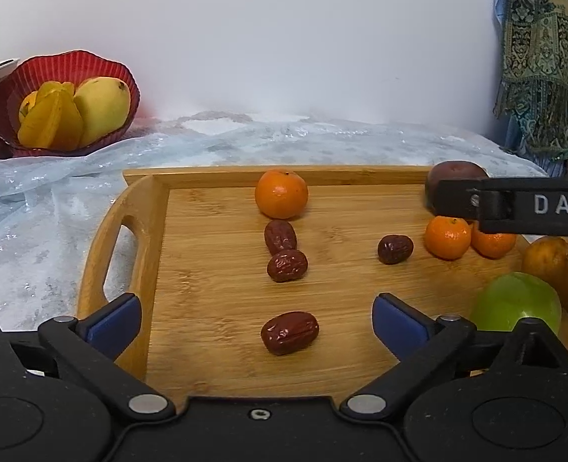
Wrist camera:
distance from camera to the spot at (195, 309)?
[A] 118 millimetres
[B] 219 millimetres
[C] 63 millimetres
[B]
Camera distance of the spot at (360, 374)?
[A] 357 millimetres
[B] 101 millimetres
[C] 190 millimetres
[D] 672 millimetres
[C]
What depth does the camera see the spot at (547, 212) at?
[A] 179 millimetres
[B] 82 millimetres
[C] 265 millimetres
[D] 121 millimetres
[D]
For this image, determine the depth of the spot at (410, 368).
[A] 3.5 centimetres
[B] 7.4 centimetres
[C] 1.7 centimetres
[B]
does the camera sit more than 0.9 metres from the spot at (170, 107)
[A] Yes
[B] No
[B]
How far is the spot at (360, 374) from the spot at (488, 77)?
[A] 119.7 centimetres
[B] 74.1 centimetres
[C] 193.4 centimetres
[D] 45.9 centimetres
[B]
